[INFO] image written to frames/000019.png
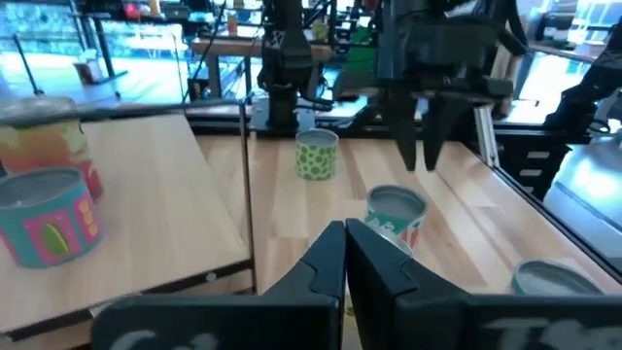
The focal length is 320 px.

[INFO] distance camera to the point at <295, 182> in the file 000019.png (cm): 46.6
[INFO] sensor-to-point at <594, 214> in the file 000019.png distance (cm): 189.7
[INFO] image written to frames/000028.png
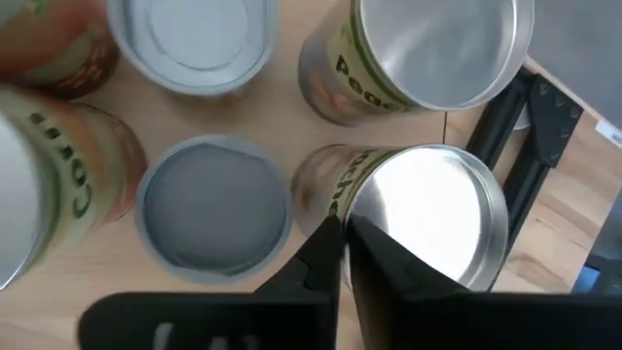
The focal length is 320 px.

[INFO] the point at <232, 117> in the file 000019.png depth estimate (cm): 64.2
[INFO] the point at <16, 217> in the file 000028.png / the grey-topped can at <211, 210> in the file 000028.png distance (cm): 6.7
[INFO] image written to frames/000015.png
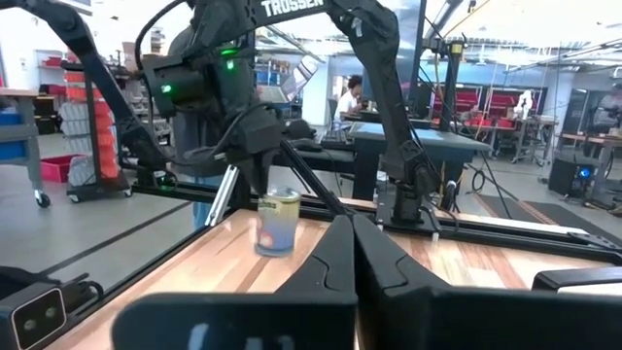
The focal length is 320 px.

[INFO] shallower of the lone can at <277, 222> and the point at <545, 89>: lone can at <277, 222>
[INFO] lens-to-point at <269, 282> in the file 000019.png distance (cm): 30.4
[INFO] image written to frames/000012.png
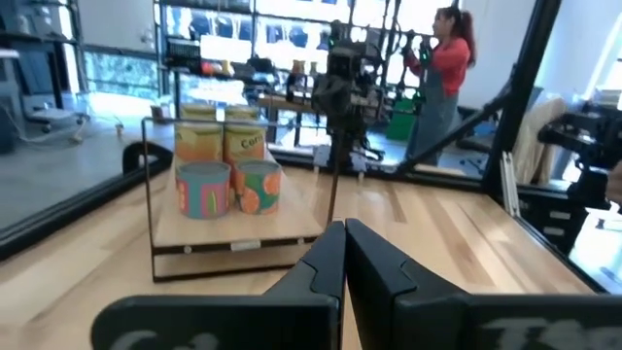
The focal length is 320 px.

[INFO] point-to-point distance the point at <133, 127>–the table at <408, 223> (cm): 392.1
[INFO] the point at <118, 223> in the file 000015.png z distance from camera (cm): 252.2
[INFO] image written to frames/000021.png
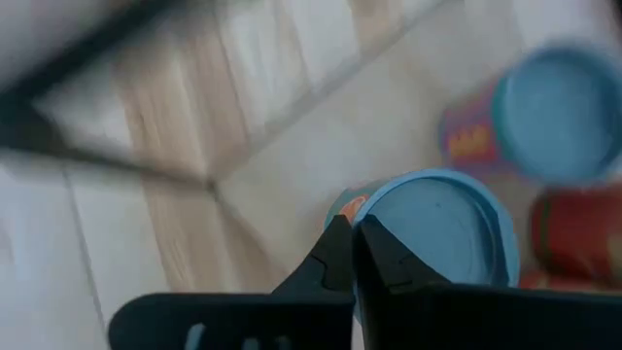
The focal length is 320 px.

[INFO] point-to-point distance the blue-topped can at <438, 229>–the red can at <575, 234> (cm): 11.0
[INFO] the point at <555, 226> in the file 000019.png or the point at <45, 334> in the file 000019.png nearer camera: point at <45, 334> in the file 000019.png
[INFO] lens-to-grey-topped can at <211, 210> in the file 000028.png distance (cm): 14.2
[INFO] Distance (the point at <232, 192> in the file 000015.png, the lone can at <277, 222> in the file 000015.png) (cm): 25.0
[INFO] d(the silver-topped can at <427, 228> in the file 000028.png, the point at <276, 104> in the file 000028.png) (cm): 12.5
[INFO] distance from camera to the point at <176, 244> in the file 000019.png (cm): 27.6
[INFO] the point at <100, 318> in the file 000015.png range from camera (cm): 34.5
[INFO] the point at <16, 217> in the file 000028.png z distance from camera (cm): 8.5
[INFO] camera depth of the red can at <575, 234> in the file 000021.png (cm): 16.6
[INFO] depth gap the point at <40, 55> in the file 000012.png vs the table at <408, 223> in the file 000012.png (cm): 286.3
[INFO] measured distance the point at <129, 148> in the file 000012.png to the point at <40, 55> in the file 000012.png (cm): 402.5
